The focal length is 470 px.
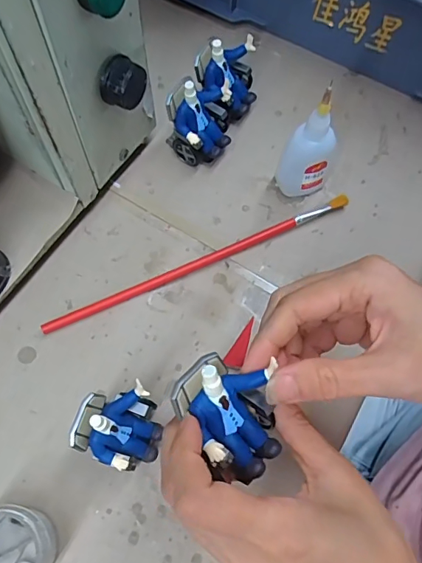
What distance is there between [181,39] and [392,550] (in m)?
0.492

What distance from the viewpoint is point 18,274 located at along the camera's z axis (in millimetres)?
345

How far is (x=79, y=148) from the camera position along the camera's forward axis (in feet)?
1.075

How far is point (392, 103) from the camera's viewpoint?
0.442m

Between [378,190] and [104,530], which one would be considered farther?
[378,190]

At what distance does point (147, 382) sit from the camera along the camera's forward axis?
13.46 inches

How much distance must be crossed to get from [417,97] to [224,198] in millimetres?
210

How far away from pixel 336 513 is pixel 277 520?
1.31 inches

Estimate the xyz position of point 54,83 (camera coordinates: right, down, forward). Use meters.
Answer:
(-0.091, -0.115, 0.279)

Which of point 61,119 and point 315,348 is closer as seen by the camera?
point 315,348

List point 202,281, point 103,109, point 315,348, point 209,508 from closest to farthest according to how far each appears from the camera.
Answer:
1. point 209,508
2. point 315,348
3. point 103,109
4. point 202,281

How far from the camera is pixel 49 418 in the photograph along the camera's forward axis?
329 millimetres

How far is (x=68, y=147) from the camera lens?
1.038 feet

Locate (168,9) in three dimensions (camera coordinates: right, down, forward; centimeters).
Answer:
(-4.3, -27.4, 48.9)

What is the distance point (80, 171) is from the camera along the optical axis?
1.126 ft

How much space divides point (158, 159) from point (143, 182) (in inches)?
1.01

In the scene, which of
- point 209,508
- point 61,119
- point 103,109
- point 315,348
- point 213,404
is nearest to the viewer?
point 209,508

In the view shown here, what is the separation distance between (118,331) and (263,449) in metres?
0.161

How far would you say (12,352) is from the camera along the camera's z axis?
34.6 cm

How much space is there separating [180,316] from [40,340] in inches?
4.14

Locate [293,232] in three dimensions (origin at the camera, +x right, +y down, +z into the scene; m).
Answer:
(0.067, -0.039, 0.388)

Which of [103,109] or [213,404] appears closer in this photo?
[213,404]

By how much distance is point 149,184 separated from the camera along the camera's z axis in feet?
1.315
